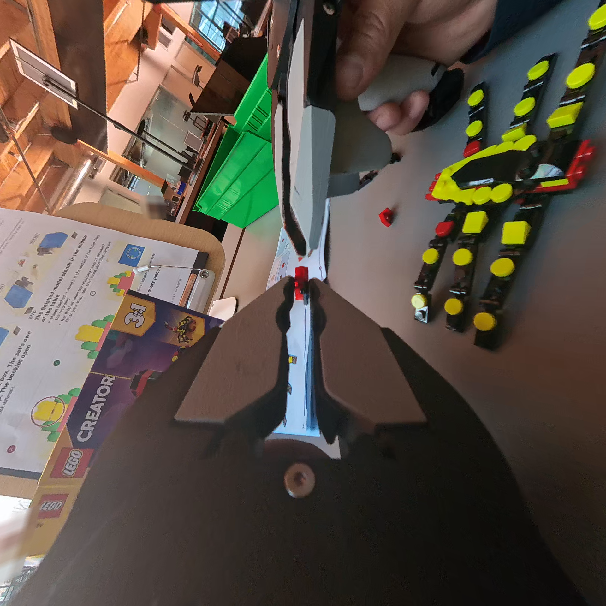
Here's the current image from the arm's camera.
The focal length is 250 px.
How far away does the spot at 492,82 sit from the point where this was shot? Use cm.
16.4 cm.
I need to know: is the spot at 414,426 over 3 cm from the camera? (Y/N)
Y.
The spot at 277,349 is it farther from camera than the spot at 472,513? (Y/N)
Y.
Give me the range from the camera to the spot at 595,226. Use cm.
10.0 cm.
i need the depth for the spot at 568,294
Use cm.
10.0 cm.
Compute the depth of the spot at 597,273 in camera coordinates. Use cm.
9.5 cm.
